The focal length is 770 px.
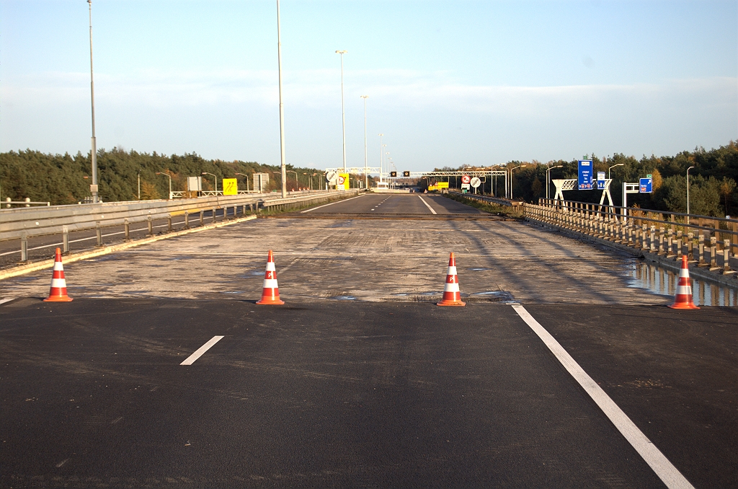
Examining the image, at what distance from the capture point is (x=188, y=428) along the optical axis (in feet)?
19.1

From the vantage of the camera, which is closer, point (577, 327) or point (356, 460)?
point (356, 460)

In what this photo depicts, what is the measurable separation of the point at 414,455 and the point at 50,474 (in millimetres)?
2361

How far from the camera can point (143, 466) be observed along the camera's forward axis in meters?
5.03

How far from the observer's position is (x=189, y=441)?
5.53 meters

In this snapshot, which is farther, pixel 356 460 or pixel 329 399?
pixel 329 399

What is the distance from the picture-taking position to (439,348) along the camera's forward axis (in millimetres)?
8797

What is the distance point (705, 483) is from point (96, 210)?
29.2 meters

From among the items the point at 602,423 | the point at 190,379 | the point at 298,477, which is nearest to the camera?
the point at 298,477

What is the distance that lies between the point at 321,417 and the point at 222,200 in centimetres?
4173

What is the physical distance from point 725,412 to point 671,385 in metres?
0.87

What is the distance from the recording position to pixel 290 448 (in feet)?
17.6

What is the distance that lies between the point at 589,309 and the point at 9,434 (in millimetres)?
8482

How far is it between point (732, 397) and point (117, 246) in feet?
58.3

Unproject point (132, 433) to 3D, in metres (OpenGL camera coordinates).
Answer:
(-1.76, -1.41, -5.73)

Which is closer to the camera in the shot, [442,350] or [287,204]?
[442,350]

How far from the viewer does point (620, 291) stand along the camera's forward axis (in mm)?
13875

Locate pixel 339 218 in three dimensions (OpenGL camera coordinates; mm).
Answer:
(-1507, 1321, -39656)

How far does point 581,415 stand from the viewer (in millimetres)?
6180

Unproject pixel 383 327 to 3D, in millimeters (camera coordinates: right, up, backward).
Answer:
(185, -1098, -10125)

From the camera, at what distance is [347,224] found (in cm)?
3497

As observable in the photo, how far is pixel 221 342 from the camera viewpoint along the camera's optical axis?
29.8ft

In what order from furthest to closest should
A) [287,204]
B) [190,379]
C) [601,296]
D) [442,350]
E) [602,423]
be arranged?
1. [287,204]
2. [601,296]
3. [442,350]
4. [190,379]
5. [602,423]
